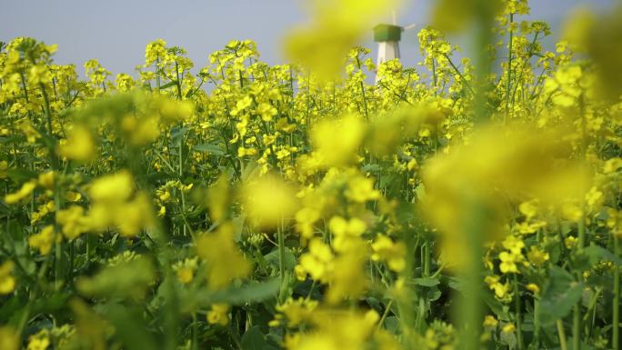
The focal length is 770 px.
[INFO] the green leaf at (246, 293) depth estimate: 0.91 m
